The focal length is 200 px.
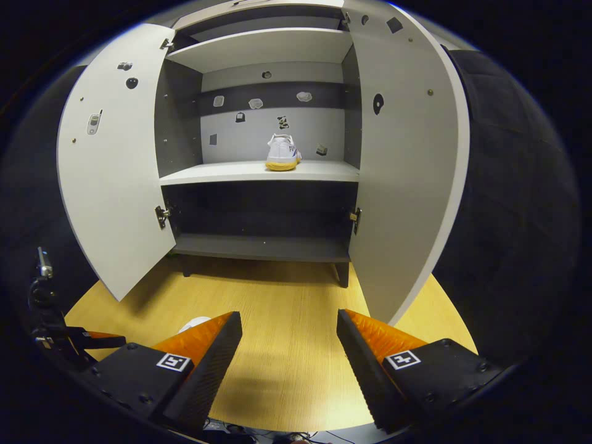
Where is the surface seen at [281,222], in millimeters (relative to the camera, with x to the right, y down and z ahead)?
(-44, 3, 598)

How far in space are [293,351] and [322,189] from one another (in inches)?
22.05

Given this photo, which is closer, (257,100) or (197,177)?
(197,177)

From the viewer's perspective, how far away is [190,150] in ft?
1.756

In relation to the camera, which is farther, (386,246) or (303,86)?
(303,86)

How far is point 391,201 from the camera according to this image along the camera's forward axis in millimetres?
241

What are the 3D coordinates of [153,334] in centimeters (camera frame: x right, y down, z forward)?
(-33.4, 30.1, 29.4)

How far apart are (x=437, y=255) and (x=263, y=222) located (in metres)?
0.506

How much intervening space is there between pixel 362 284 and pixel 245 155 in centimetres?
56.9

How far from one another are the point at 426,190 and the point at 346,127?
1.585 feet

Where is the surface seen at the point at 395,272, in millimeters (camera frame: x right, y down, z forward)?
(127, 71, 218)

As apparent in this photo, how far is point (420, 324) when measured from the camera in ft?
1.133

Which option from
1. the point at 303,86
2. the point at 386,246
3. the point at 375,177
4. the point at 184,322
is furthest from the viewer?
the point at 303,86

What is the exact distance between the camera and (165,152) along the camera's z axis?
1.307 ft

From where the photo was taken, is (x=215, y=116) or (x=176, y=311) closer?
(x=176, y=311)

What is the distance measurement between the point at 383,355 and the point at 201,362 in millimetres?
91

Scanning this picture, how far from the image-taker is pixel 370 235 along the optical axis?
12.40 inches

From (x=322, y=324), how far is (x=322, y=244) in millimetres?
222

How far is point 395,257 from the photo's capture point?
0.732 ft

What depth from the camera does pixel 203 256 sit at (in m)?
0.612

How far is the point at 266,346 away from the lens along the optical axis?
0.328m

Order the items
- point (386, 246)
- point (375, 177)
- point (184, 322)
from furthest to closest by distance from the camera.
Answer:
point (184, 322)
point (375, 177)
point (386, 246)

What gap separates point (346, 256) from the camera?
1.439ft
